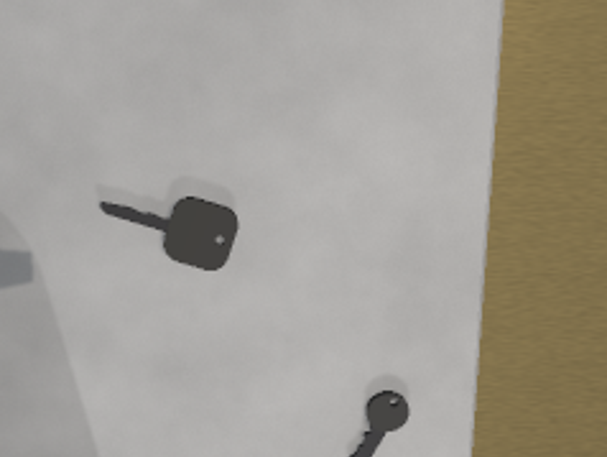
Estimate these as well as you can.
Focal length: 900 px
Input: Is the key at (187, 231) nearer than 20 centimetres to the camera or not?
Output: no
Input: Please report the distance between the lens and the spot at (360, 49).
Output: 35.5 centimetres
Input: Of the spot at (406, 14) and the spot at (552, 366), which is a longer way from the camera?
Output: the spot at (552, 366)
Input: Is the spot at (348, 325) at less than 68 centimetres from the camera?
Output: yes
Input: Please compute the straight-line distance between the key at (187, 231) and the spot at (452, 24).
Output: 12.9 centimetres
Input: please estimate depth for the spot at (154, 126)
Output: 35.5 centimetres
Input: Checking: how far is the spot at (452, 24) from my camera right now?
Output: 35.6 centimetres
